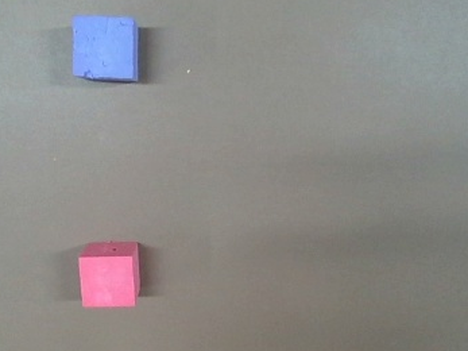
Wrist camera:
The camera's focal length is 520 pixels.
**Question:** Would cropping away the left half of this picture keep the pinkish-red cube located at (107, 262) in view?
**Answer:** no

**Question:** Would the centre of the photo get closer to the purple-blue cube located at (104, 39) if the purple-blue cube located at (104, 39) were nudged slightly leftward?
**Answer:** no

